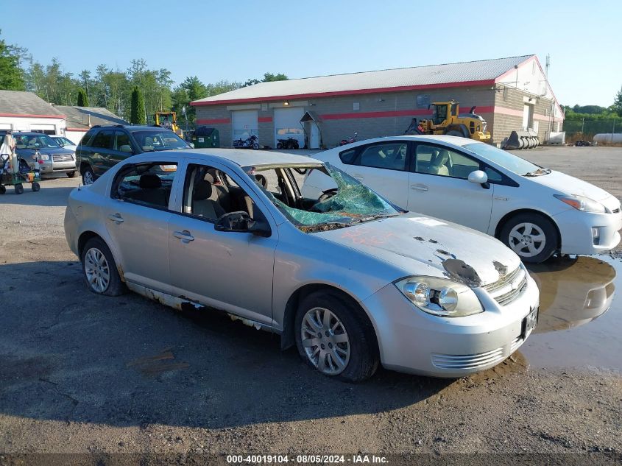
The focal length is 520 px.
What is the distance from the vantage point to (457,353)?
3.26 metres

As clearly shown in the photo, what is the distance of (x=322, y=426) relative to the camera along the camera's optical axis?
316cm

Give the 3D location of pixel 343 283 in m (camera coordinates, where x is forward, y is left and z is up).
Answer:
(3.47, -0.22, -0.34)

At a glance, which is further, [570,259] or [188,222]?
[570,259]

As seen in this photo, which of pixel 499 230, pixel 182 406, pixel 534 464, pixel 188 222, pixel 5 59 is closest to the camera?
pixel 534 464

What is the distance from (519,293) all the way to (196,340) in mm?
2643

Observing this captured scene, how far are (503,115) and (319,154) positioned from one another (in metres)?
29.2

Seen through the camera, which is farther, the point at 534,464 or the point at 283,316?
the point at 283,316

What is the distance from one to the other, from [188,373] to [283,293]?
920 mm

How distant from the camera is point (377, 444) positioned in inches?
117

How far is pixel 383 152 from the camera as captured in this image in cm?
780

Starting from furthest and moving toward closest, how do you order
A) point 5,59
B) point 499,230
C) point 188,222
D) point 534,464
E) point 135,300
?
point 5,59 → point 499,230 → point 135,300 → point 188,222 → point 534,464

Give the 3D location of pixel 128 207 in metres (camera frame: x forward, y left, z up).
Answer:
(5.09, 1.80, 0.25)

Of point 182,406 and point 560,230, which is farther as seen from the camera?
point 560,230

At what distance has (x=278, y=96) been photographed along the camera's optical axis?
40031 mm

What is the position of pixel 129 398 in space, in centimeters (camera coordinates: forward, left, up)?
(348, 122, -111)

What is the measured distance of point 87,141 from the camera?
13898mm

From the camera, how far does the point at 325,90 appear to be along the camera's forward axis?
1529 inches

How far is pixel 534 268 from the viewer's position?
21.4 feet

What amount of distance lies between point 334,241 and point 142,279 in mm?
2224

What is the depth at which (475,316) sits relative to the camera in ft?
10.9

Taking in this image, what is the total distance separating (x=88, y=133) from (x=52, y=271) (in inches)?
340

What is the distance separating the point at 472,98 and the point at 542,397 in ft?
106
